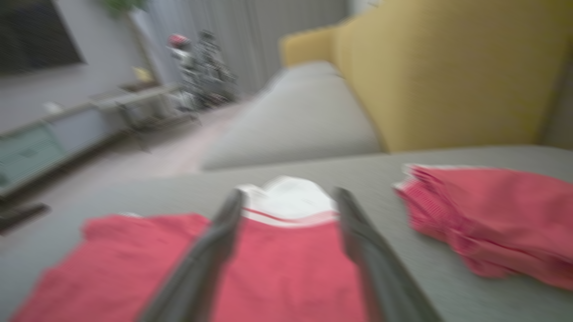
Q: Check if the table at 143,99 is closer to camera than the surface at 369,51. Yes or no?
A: no
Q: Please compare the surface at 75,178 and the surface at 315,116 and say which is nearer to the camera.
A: the surface at 315,116
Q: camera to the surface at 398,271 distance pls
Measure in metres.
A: 0.066 metres
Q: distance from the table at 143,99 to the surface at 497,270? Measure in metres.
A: 2.392 metres
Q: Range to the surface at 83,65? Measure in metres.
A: 2.285 metres
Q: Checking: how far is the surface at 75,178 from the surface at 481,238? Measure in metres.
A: 2.509 metres
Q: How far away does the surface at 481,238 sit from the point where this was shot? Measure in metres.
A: 0.174 metres
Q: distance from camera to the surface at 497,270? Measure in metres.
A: 0.176 metres
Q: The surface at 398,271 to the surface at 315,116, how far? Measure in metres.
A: 0.698 metres
